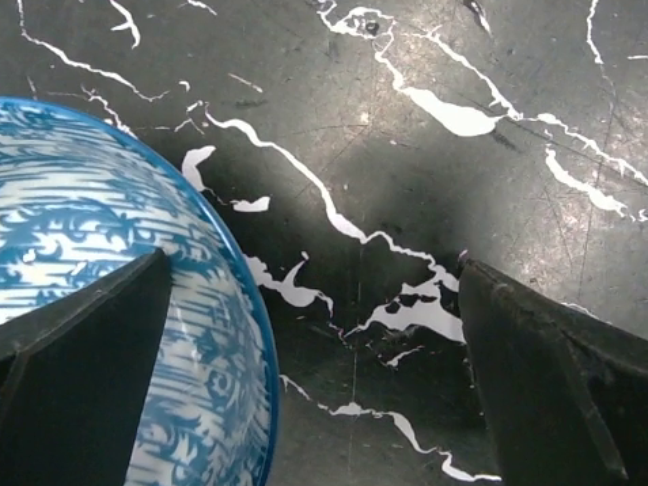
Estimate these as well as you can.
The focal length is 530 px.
Q: Along the gripper's forward direction, how far do the fingertips have left to the blue bowl at (23, 200)?
A: Roughly 1.1 cm.
Q: How far must the arm move sideways so the gripper is aligned with the blue bowl at (23, 200)?
A: 7.8 cm left.
